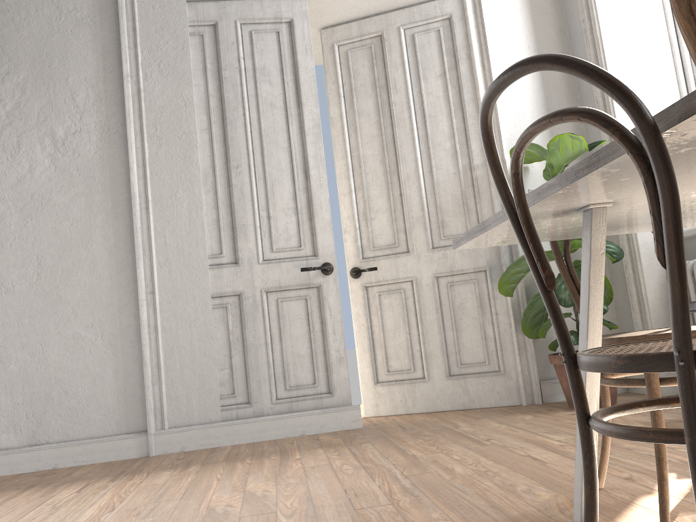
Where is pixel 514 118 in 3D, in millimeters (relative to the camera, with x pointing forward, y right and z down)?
(4061, 1120, -994)

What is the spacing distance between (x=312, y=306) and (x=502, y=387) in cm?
132

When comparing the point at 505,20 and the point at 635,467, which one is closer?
the point at 635,467

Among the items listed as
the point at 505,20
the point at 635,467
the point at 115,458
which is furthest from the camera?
the point at 505,20

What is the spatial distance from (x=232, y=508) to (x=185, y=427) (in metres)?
1.55

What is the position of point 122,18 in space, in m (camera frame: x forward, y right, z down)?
(3.79, -1.42, -1.56)

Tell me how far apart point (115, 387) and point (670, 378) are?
298 cm

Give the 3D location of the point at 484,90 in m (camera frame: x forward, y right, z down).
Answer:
(4.06, 0.92, -1.19)

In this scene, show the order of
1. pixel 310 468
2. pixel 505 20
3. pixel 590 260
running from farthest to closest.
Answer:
1. pixel 505 20
2. pixel 310 468
3. pixel 590 260

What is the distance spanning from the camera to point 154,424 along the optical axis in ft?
11.5

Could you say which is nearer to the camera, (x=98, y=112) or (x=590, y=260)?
(x=590, y=260)

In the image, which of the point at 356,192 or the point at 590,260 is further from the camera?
the point at 356,192

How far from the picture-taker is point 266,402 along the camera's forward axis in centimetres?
362

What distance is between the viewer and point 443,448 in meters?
2.69

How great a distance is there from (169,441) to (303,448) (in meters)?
0.88

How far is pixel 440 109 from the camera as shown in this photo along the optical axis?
414 cm

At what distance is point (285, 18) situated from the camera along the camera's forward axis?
13.0ft

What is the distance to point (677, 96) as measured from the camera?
3.82 metres

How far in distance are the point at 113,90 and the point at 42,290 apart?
1303 millimetres

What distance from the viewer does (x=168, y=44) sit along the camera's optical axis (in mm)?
3839

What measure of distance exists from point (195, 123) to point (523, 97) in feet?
7.17

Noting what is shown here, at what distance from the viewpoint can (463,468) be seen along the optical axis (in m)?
2.26

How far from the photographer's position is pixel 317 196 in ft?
12.6
